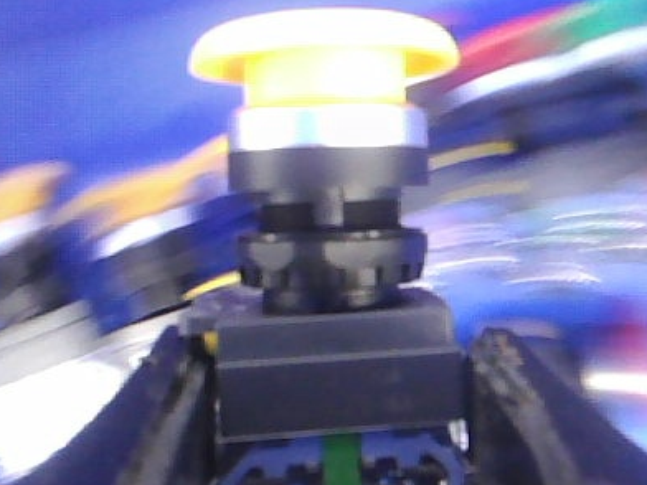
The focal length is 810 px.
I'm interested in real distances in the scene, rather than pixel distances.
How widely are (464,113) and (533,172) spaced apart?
29 millimetres

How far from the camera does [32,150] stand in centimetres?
28.1

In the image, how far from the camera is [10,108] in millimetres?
280

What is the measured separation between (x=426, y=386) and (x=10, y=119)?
22.0 centimetres

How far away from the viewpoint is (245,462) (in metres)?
0.11

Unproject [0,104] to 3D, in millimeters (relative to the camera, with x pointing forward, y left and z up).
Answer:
(275, 109, 47)

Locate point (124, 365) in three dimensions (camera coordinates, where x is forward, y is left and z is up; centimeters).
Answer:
(25.1, 6.1, -3.7)

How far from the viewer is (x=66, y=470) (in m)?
0.08

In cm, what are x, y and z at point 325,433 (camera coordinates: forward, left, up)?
(11.0, 0.0, -2.5)

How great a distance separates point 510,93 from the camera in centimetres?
25.3

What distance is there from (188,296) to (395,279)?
0.486 feet

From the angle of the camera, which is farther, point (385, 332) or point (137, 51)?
point (137, 51)

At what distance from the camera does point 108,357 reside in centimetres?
25.2

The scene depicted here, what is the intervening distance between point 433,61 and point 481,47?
147 millimetres

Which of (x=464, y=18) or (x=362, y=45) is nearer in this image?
(x=362, y=45)

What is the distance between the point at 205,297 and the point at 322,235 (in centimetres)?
2.7

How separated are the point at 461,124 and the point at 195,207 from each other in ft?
0.29

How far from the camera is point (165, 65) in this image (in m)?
0.28

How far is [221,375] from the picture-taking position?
10.9cm

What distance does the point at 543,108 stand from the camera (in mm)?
252

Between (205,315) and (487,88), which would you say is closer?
(205,315)
